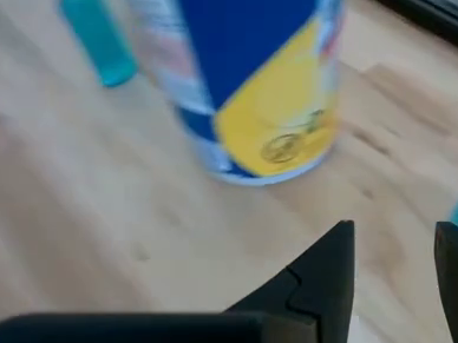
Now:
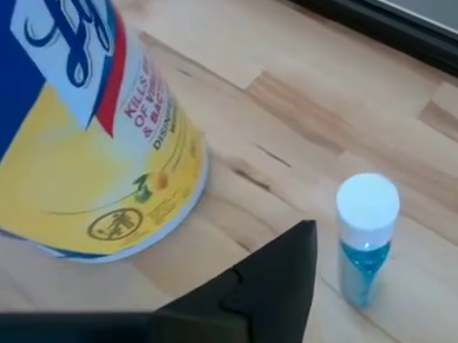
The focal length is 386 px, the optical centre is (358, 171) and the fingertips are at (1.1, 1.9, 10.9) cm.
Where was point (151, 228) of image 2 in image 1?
[299, 161]
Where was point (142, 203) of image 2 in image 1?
[307, 134]
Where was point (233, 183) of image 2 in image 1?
[356, 145]
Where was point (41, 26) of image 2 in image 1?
out of view
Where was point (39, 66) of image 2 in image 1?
out of view
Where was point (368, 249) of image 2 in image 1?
out of view
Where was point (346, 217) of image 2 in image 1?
out of view
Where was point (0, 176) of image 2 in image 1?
[257, 74]
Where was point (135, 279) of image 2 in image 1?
[273, 208]
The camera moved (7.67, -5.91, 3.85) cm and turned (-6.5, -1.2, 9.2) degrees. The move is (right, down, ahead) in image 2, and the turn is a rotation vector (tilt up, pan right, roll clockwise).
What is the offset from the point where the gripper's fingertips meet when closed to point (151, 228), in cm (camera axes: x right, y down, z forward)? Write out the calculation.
Same point in image 1: (299, 161)
Lens distortion: small
Corrected for the turn = (299, 161) rotated by (6.5, 1.2, -9.2) degrees = (302, 126)
Shift in x = 302 - 151 = 151 px
Pixels from centre = 302 - 358 = -56 px
Depth = (focal length * move right - pixels from centre * move ahead) / shift = (386 * 7.67 - (-56) * 3.85) / 151 = (2960.62 - (-215.6)) / 151 = 3176.22 / 151 = 21.0 cm
Right of the camera = (x - centre x) * depth / focal length = (151 - 358) * 21.0 / 386 = -11.3 cm
Down from the camera = (y - centre y) * depth / focal length = (228 - 171) * 21.0 / 386 = 3.1 cm
From the fingertips = (right, down, depth) - fingertips = (-11.3, 3.1, 21.0) - (1.1, 1.9, 10.9) = (-12.4, 1.2, 10.1) cm
Would the fingertips close on that exact spot? no
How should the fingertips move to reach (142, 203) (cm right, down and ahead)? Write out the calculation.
Same point in image 1: (307, 134)
Lens distortion: small
Corrected for the turn = (307, 134) rotated by (6.5, 1.2, -9.2) degrees = (306, 98)
Shift in x = 306 - 142 = 164 px
Pixels from centre = 306 - 358 = -52 px
Depth = (focal length * move right - pixels from centre * move ahead) / shift = (386 * 7.67 - (-52) * 3.85) / 164 = (2960.62 - (-200.2)) / 164 = 3160.82 / 164 = 19.3 cm
Right of the camera = (x - centre x) * depth / focal length = (142 - 358) * 19.3 / 386 = -10.8 cm
Down from the camera = (y - centre y) * depth / focal length = (203 - 171) * 19.3 / 386 = 1.6 cm
From the fingertips = (right, down, depth) - fingertips = (-10.8, 1.6, 19.3) - (1.1, 1.9, 10.9) = (-11.9, -0.3, 8.4) cm
Would the fingertips close on that exact spot? no
